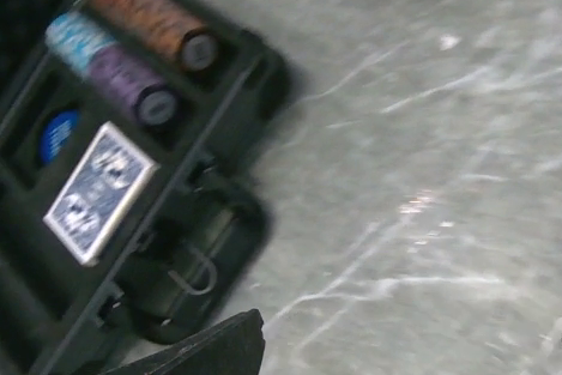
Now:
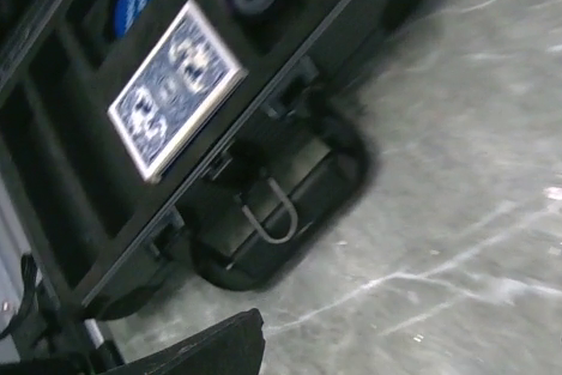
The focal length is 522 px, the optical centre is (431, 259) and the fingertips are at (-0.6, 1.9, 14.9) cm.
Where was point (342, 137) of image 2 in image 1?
[241, 202]
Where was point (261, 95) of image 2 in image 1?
[173, 179]
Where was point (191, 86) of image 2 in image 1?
[114, 184]
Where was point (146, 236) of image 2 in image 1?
[91, 309]
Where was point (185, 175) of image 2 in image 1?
[117, 253]
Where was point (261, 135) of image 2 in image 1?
[177, 213]
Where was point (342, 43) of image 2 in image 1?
[230, 133]
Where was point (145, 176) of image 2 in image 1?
[83, 261]
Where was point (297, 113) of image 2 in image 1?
[203, 188]
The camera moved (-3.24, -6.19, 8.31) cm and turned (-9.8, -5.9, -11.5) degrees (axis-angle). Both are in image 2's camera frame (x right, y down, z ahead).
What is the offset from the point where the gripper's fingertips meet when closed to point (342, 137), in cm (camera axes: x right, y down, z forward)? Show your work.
In image 1: (241, 202)
Lens distortion: small
Corrected for the turn = (241, 202) rotated by (9.8, 5.9, 11.5) degrees = (318, 80)
Parallax in y = 80 - 137 = -57 px
Pixels from centre = 80 - 259 = -179 px
Depth = (focal length * move down - pixels from centre * move ahead) / parallax = (522 * (-6.19) - (-179) * 8.31) / (-57) = (-3231.18 - (-1487.49)) / (-57) = -1743.69 / (-57) = 30.6 cm
Right of the camera = (x - centre x) * depth / focal length = (342 - 431) * 30.6 / 522 = -5.2 cm
Down from the camera = (y - centre y) * depth / focal length = (137 - 259) * 30.6 / 522 = -7.2 cm
From the fingertips = (right, down, depth) - fingertips = (-5.2, -7.2, 30.6) - (-0.6, 1.9, 14.9) = (-4.6, -9.1, 15.7) cm
Between the fingers? no
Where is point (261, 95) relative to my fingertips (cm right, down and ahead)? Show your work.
In image 1: (173, 179)
Lens distortion: small
Corrected for the turn = (173, 179) rotated by (9.8, 5.9, 11.5) degrees = (256, 45)
Parallax in y = 45 - 95 = -50 px
Pixels from centre = 45 - 259 = -214 px
Depth = (focal length * move down - pixels from centre * move ahead) / parallax = (522 * (-6.19) - (-214) * 8.31) / (-50) = (-3231.18 - (-1778.34)) / (-50) = -1452.84 / (-50) = 29.1 cm
Right of the camera = (x - centre x) * depth / focal length = (261 - 431) * 29.1 / 522 = -9.5 cm
Down from the camera = (y - centre y) * depth / focal length = (95 - 259) * 29.1 / 522 = -9.1 cm
From the fingertips = (right, down, depth) - fingertips = (-9.5, -9.1, 29.1) - (-0.6, 1.9, 14.9) = (-8.9, -11.0, 14.2) cm
Between the fingers? no
